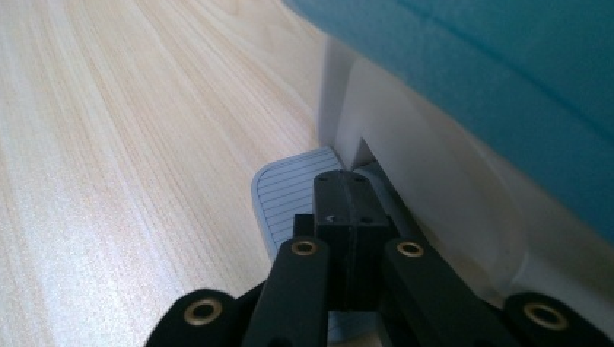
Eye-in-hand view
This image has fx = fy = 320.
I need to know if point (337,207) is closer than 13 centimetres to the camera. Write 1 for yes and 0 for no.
1

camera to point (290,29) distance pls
It's 19.2 centimetres away.

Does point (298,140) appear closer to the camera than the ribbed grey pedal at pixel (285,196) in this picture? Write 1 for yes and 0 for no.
0

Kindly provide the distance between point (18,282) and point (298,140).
I'd say 11.2 centimetres.

